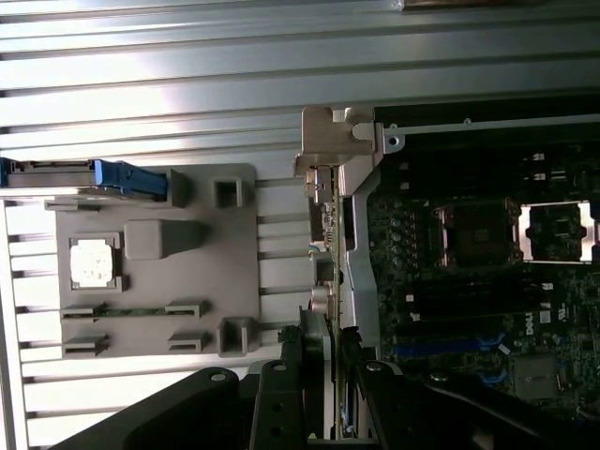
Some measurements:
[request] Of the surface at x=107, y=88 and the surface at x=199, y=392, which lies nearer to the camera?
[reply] The surface at x=199, y=392
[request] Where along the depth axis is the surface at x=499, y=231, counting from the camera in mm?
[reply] About 392mm
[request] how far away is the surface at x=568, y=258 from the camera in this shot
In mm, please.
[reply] About 391mm
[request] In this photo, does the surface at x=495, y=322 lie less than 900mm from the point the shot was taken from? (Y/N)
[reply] Y
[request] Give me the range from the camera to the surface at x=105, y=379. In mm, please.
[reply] About 412mm
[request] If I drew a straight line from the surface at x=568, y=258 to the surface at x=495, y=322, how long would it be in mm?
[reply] About 104mm
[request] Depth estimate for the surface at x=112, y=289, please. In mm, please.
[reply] About 390mm
